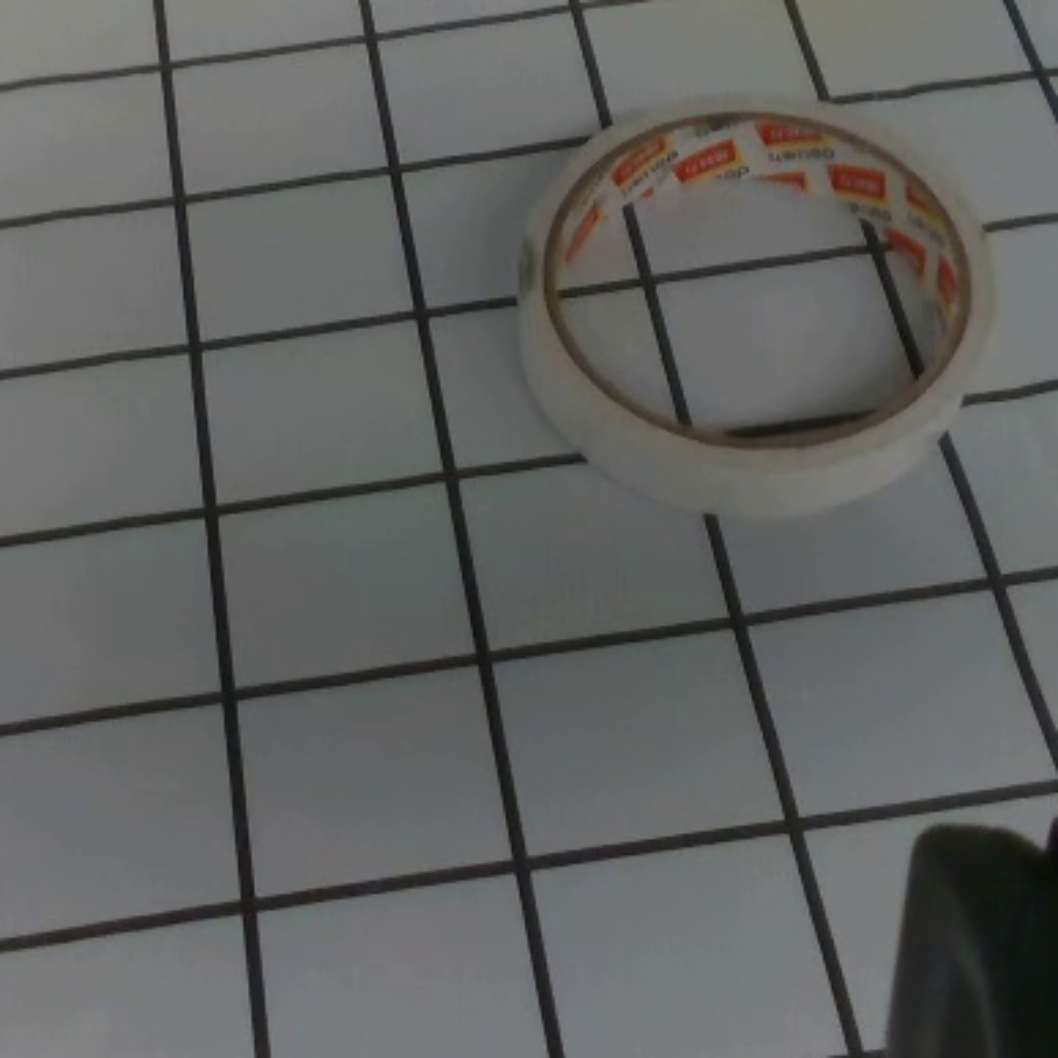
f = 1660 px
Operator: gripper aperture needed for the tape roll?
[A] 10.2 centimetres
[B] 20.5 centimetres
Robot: A
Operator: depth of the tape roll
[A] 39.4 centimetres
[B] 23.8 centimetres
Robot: A
